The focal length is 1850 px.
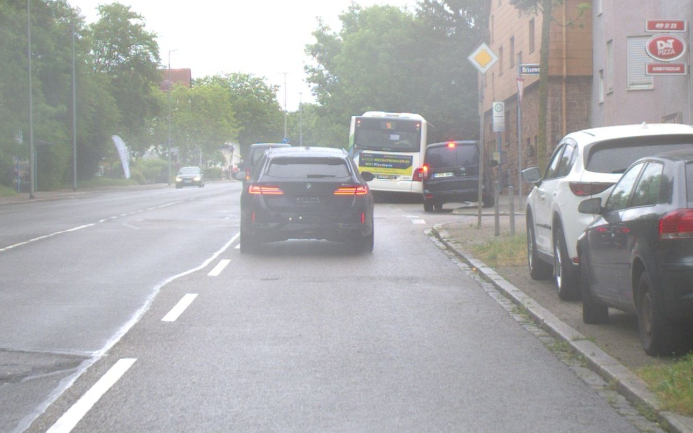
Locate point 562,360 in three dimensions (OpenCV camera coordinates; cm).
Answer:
(149, 98, 1276)

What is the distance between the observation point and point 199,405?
1031 cm

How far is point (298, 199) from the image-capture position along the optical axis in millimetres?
25004

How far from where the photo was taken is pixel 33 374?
38.6 ft

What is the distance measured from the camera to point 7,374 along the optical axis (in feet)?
38.8

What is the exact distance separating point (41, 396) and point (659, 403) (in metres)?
3.55

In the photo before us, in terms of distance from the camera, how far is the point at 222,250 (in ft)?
81.7

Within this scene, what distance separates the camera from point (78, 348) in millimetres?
13212

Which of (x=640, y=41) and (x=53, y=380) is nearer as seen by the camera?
(x=53, y=380)

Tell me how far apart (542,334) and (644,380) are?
9.35 feet

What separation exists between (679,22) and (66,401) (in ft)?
117

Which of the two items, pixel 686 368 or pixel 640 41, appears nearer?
pixel 686 368

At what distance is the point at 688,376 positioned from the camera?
11.0 metres

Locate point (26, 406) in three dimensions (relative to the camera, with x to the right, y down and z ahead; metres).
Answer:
(-1.76, 1.04, 10.19)

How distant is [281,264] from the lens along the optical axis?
23048mm

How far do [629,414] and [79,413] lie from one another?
9.92ft

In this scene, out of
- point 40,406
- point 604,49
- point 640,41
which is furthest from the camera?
point 604,49

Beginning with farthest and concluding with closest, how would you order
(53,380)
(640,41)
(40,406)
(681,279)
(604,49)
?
(604,49) → (640,41) → (681,279) → (53,380) → (40,406)

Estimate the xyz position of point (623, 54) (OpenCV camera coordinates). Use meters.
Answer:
(7.51, -4.37, 49.89)

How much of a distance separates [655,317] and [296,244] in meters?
13.5

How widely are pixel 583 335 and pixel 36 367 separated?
14.2ft

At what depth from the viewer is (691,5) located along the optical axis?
4632cm
